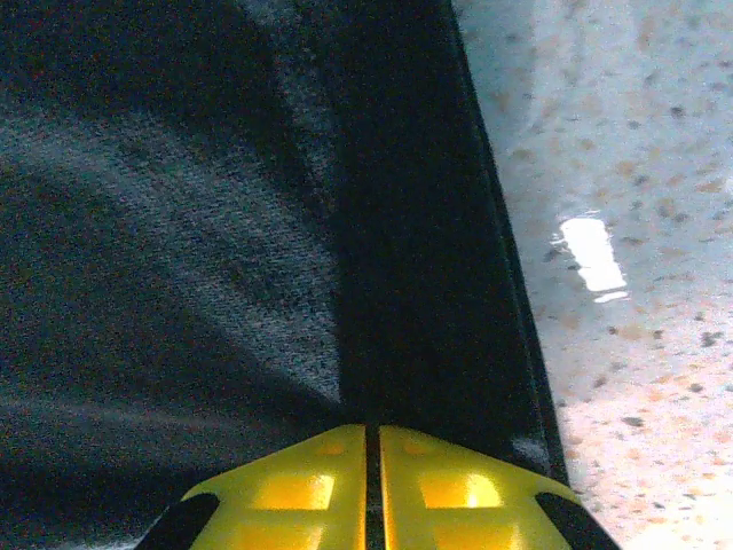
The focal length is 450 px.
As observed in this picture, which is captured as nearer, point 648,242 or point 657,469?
point 648,242

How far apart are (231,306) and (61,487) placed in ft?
0.265

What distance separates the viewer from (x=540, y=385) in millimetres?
89

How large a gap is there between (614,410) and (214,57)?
0.099 m

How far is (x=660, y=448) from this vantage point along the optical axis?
0.095m

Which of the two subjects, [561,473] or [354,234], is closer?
[354,234]

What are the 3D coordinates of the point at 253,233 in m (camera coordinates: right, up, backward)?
(-0.020, 0.008, -0.079)

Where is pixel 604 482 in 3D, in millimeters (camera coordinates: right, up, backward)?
(54, -46, -101)

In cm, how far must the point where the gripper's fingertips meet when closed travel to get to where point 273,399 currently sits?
2.3

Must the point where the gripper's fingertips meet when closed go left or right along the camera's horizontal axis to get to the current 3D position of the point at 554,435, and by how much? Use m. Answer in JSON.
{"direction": "right", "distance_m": 0.039}

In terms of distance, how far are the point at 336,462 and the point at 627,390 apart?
60 mm

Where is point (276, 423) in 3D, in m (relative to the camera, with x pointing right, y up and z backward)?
(-0.020, -0.031, -0.097)

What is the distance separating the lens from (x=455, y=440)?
9.1cm

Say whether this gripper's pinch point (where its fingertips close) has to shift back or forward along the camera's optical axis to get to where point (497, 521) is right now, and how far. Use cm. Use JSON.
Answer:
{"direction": "back", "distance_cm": 3.6}

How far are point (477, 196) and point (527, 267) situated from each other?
17mm

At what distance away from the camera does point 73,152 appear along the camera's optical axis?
7.7 centimetres

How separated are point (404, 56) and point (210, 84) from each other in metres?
0.031

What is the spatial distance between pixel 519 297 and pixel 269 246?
0.151 ft

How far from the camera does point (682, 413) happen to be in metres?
0.090

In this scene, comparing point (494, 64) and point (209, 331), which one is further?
point (209, 331)

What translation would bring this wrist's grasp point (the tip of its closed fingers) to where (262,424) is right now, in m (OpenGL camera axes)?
(-0.024, 0.003, -0.004)

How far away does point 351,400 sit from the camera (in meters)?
0.091

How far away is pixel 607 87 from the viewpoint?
6.5cm

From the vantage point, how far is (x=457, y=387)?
86mm

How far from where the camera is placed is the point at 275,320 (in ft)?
0.282
